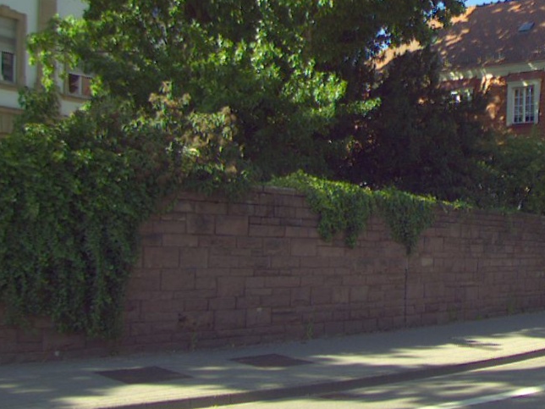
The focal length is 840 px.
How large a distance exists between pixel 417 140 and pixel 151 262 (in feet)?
29.2

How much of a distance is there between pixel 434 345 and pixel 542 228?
847cm

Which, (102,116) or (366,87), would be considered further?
(366,87)

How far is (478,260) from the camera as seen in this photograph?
18.0 metres

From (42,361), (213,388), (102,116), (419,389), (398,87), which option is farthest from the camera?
(398,87)

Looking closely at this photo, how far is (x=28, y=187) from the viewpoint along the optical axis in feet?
34.7

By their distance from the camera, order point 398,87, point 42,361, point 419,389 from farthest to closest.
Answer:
point 398,87, point 42,361, point 419,389

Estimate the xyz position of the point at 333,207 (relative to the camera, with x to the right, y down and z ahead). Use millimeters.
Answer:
(1035, 48, 13978)

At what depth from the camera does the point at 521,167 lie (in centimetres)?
2127

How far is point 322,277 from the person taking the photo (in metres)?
14.1

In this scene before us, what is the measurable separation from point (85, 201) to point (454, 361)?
5494mm

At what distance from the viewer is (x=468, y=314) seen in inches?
696

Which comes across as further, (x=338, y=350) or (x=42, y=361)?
(x=338, y=350)

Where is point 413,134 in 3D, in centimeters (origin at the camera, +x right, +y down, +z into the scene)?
(317, -150, 1867)

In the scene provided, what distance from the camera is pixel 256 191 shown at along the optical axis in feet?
42.7

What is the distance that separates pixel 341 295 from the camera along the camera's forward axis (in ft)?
47.1

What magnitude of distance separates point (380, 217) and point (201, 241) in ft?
13.6

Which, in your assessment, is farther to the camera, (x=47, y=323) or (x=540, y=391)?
(x=47, y=323)

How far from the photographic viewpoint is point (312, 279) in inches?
546

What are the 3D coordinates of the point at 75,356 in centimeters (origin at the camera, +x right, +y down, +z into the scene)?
(-251, 190, 1103)

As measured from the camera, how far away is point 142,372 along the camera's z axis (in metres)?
10.2

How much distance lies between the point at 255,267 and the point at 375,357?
7.85 feet

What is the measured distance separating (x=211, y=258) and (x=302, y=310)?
2.08 meters
